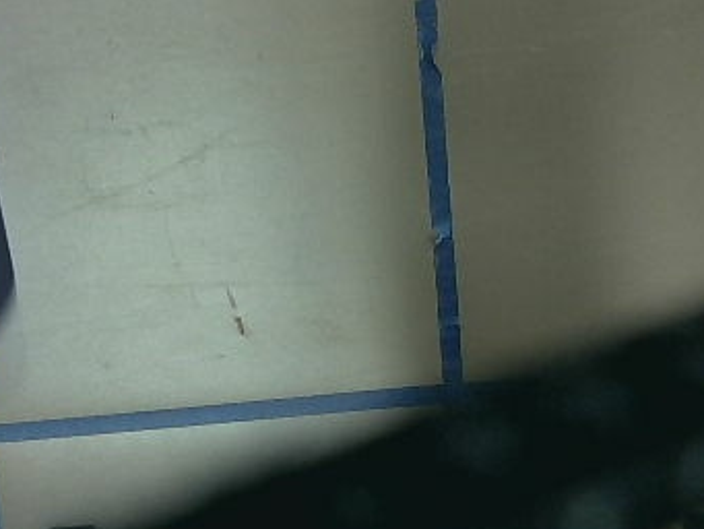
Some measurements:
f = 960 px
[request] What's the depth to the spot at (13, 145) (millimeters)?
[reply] 446 mm
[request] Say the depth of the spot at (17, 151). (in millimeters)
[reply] 447 mm
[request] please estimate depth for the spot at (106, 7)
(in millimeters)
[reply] 432 mm
